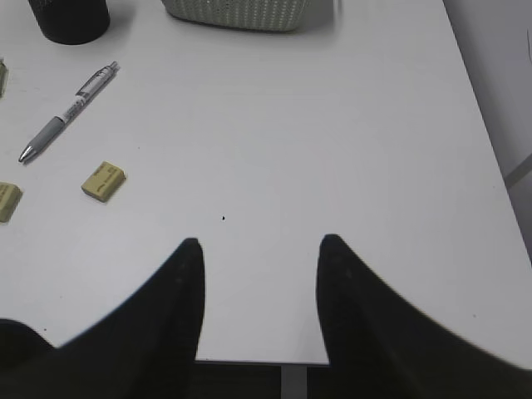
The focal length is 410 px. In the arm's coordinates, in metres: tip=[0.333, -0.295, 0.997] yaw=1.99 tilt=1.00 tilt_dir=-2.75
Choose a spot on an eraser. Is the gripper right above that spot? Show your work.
Eraser: pixel (103, 179)
Going straight down, the gripper lands at: (249, 376)
Error right in the image ~ -0.126 m
Error up in the image ~ 0.154 m
Image right, in the arm's axes = (cos(yaw), sin(yaw)) = (cos(1.99), sin(1.99)) = (-0.407, 0.913)
Image up, in the arm's axes = (-sin(yaw), cos(yaw)) = (-0.913, -0.407)
Move = error right * image right + error up * image up = -0.126 * (-0.407, 0.913) + 0.154 * (-0.913, -0.407) = (-0.089, -0.178) m
New position = tip + move = (0.333, -0.295) + (-0.089, -0.178) = (0.244, -0.473) m
Distance to move = sqrt((-0.089)**2 + (-0.178)**2) = 0.199 m
Lined up (within 0.02 m)? 0.199 >= 0.02, so no
